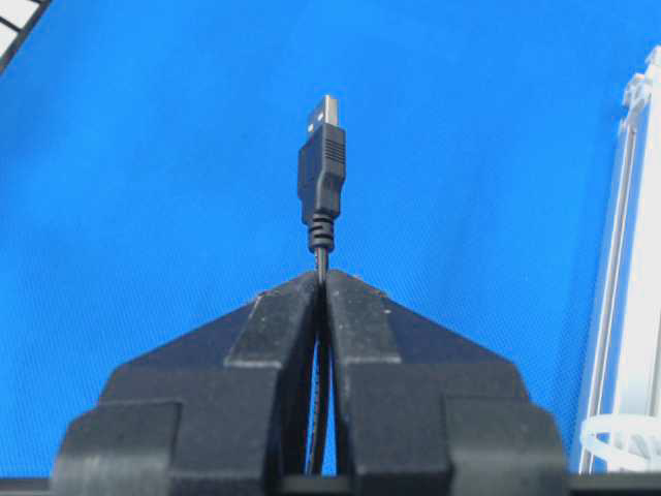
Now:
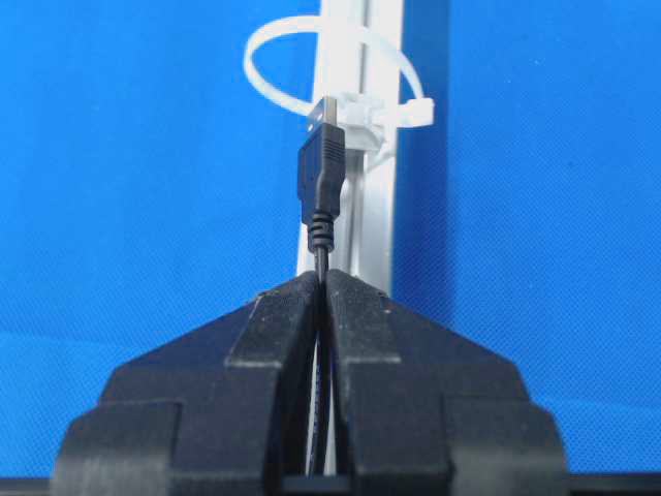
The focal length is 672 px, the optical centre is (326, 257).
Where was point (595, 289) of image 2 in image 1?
out of view
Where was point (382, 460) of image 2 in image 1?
on the gripper
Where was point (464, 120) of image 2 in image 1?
out of view
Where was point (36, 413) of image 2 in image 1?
out of view
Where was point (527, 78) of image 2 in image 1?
out of view
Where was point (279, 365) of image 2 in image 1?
on the gripper
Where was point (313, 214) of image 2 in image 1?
moved
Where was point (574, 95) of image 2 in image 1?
out of view
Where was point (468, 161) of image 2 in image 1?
out of view
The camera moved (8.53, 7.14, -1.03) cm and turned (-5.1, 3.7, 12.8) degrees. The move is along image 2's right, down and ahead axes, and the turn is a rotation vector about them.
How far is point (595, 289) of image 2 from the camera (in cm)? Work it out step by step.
In image 1: out of view, so can't triangulate
Depth by eye ~ 23.6 cm
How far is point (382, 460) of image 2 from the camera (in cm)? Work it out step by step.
In image 1: it moves with the camera, so can't triangulate
Depth by eye ~ 7.6 cm
